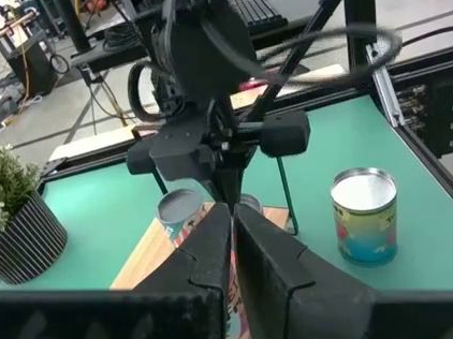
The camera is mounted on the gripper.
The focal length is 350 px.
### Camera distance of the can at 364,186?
14.8 inches

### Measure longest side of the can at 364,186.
4.4 inches

